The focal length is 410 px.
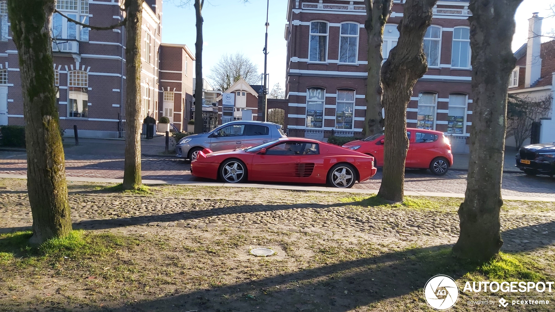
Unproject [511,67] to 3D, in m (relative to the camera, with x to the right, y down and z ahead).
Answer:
(2.50, -0.95, 4.36)

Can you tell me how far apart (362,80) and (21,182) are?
22.3 meters

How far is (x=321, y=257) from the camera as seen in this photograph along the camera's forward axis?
4949 mm

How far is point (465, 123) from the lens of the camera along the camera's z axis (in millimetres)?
28703

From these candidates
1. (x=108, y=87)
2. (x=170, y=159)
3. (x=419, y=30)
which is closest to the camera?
(x=419, y=30)

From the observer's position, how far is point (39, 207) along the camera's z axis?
473cm

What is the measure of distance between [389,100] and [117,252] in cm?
568

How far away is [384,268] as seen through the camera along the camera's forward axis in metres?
4.62

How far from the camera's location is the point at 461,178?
1479cm

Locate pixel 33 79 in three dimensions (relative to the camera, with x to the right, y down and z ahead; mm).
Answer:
(-2739, -859, 4578)

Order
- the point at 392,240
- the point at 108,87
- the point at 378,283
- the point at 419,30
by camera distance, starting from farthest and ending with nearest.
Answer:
the point at 108,87 → the point at 419,30 → the point at 392,240 → the point at 378,283

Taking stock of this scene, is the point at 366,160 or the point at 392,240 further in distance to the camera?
the point at 366,160

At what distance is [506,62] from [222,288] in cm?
379

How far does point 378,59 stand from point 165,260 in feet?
49.0

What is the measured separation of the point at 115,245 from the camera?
507cm

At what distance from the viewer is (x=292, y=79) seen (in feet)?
89.7

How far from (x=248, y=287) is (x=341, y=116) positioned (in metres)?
24.8

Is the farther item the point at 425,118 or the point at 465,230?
the point at 425,118

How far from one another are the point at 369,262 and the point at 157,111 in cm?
3518

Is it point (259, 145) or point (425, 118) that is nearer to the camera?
point (259, 145)

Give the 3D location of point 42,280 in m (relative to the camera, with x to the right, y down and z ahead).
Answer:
(-2.35, 1.25, 4.07)

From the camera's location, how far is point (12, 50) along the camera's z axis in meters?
24.8

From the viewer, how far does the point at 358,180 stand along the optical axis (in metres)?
11.1
